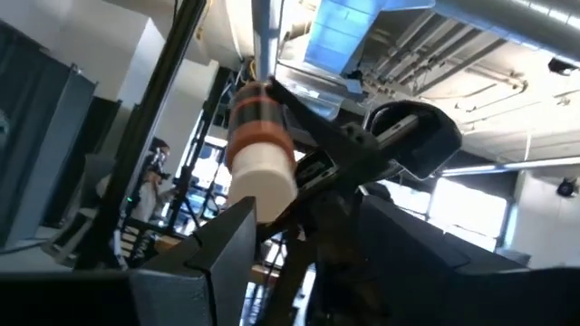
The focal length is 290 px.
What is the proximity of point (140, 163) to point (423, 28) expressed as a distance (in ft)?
8.881

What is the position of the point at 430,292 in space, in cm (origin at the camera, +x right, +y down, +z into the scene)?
(3.4, 3.1, 6.9)

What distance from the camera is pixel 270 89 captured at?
0.183 m

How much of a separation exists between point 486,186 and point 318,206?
538.5 cm

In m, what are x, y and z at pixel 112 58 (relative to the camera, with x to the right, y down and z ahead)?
(-2.080, -1.205, 3.464)

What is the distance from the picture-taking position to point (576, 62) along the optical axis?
183.8 centimetres

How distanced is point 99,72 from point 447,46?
12.246ft

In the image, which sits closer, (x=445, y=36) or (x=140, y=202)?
(x=140, y=202)

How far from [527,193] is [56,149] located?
5976 millimetres

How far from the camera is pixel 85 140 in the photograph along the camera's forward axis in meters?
3.279

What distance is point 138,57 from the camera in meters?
3.593

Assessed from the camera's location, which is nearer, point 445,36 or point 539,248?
point 445,36

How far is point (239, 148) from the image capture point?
12.9 centimetres

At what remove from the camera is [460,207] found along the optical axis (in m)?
4.628

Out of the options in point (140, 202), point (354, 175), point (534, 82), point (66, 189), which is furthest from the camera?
point (66, 189)

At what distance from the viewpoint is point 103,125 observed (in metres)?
3.381

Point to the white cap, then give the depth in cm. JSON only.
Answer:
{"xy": [264, 187], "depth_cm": 11.4}

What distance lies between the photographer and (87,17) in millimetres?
3450
